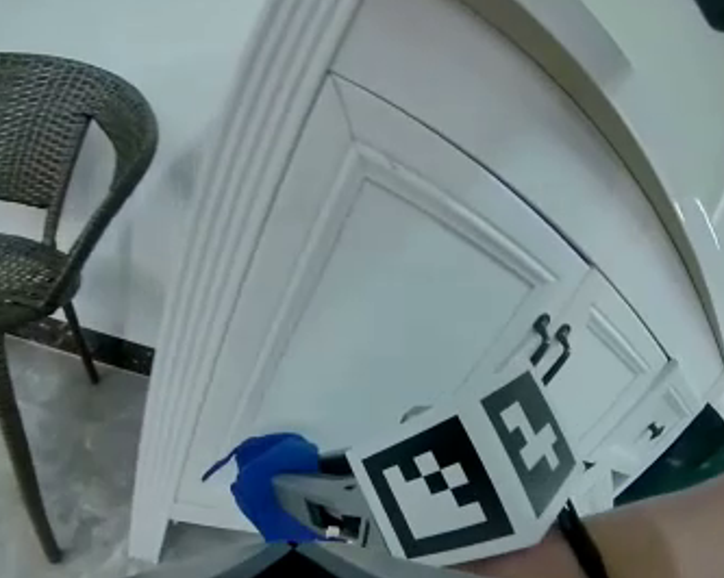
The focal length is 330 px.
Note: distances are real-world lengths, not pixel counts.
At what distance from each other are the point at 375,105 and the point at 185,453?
34.8 centimetres

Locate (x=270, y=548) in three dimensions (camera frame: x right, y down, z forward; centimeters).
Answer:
(-2.6, 7.9, 7.7)

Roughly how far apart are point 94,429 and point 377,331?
0.658 m

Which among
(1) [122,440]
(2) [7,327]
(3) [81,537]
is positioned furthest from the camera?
(1) [122,440]

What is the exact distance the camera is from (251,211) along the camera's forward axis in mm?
222

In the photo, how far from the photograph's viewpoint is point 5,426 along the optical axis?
182mm

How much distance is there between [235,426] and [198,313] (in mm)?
125

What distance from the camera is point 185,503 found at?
297 millimetres

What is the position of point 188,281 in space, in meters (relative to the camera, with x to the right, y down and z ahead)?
(-0.126, -0.011, 0.223)

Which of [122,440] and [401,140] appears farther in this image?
[122,440]

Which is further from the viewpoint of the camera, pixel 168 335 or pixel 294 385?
pixel 294 385

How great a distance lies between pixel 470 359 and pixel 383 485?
0.725 ft

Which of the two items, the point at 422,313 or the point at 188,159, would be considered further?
the point at 188,159

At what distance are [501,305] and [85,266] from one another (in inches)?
32.18

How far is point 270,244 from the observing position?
0.766ft

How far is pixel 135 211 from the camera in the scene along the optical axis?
61.0 cm

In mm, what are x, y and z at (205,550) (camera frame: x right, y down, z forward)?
(-260, 442, 396)

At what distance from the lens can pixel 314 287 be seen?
256mm

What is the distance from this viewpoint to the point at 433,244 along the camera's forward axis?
271 mm

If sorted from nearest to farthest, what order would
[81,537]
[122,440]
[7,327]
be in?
[7,327], [81,537], [122,440]

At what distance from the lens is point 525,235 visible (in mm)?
288

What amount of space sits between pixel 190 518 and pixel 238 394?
224mm

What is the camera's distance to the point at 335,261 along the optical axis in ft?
0.834
